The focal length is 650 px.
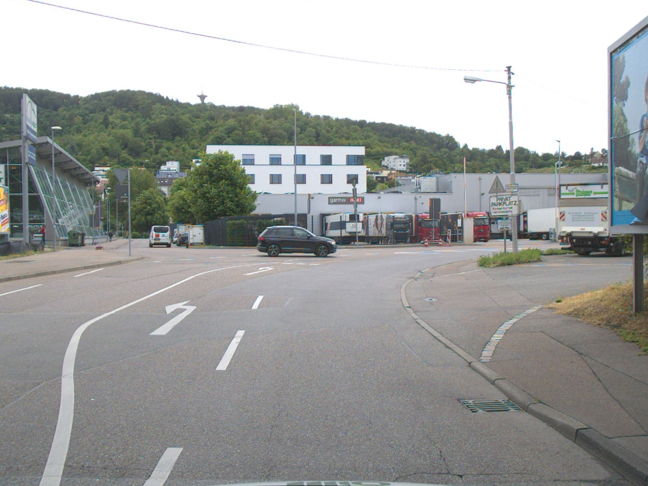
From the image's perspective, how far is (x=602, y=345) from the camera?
8.36 m

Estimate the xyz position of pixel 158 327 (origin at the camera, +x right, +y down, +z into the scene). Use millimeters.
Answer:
(-2701, 1307, 10595)

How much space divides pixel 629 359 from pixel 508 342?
1.97 metres

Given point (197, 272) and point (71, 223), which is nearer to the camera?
point (197, 272)

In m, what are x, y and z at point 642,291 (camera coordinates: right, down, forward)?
(4.67, 0.68, 9.76)

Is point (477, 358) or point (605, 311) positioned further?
point (605, 311)

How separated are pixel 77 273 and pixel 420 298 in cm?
1270

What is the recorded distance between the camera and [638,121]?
9517mm

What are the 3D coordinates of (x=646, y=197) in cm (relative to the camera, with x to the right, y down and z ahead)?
(426, -57, 878)

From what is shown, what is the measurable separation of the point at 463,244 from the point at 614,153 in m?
45.2

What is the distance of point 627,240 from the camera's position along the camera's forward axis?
10.2 m

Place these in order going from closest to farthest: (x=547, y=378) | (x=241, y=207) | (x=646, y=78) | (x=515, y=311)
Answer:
(x=547, y=378)
(x=646, y=78)
(x=515, y=311)
(x=241, y=207)

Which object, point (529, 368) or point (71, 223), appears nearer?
point (529, 368)

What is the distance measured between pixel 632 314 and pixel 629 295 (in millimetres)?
1125

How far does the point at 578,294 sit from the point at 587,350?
6.93 m

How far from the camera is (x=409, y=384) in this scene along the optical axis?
6.95 m

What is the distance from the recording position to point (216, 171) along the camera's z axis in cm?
6228

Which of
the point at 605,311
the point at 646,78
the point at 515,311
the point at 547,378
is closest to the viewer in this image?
the point at 547,378

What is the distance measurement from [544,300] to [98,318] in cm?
940

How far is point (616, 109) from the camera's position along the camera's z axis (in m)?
10.4

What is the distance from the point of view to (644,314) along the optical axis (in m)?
9.49

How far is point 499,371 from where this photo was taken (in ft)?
24.3

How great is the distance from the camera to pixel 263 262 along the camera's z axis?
31685 mm
